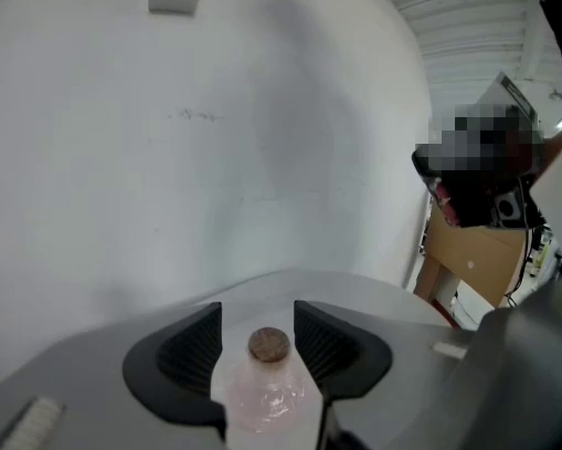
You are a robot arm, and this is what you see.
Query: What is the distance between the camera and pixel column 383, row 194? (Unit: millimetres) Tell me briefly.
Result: Looks like 647 mm.
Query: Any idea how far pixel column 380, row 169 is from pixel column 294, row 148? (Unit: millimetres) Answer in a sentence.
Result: My estimate is 436 mm.
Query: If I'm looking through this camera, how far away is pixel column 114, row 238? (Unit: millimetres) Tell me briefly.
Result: Around 194 mm.
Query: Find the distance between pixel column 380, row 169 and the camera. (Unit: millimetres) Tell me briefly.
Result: Somewhere near 592 mm.
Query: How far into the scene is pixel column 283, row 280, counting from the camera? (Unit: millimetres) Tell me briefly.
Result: Depth: 414 mm.
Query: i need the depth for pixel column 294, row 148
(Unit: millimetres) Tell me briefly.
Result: 350 mm.
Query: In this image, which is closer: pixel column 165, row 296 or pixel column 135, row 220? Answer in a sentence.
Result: The nearer one is pixel column 135, row 220.
